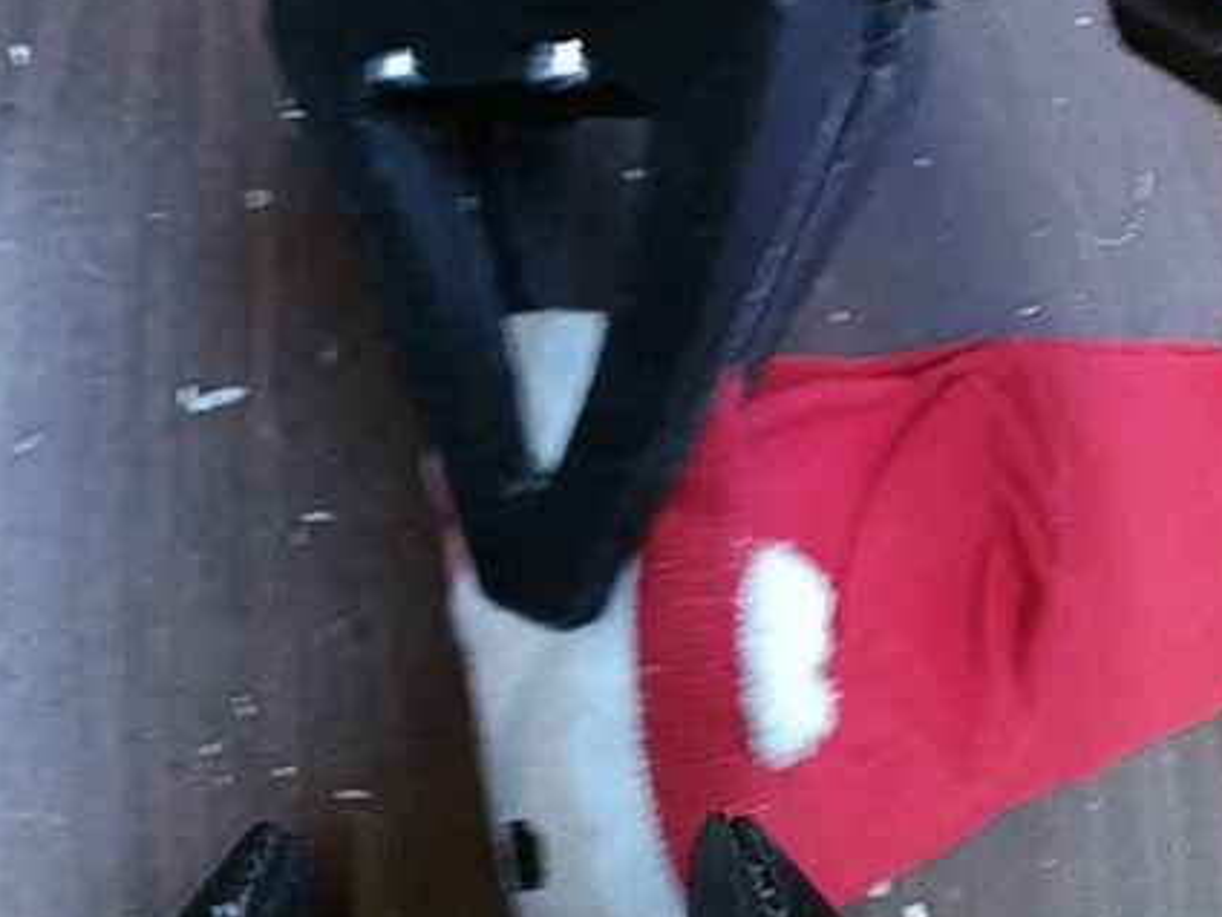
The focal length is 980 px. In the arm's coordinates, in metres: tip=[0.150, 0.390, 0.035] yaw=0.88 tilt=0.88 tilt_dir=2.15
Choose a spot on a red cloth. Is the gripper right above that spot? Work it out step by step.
Red cloth: pixel (1073, 540)
Going straight down, the gripper lands at: (435, 850)
Offset right in the image ≈ 0.119 m
Offset up in the image ≈ 0.043 m
Image right, in the arm's axes = (cos(yaw), sin(yaw)) = (cos(0.88), sin(0.88)) = (0.637, 0.771)
Image up, in the arm's axes = (-sin(yaw), cos(yaw)) = (-0.771, 0.637)
Move = offset right × image right + offset up × image up = 0.119 × (0.637, 0.771) + 0.043 × (-0.771, 0.637) = (0.043, 0.119) m
Target = tip + move = (0.150, 0.390) + (0.043, 0.119) = (0.193, 0.509) m
Length of the move = √(0.043² + 0.119²) = 0.127 m
Lined up (within 0.02 m)? 0.127 ≥ 0.02, so no
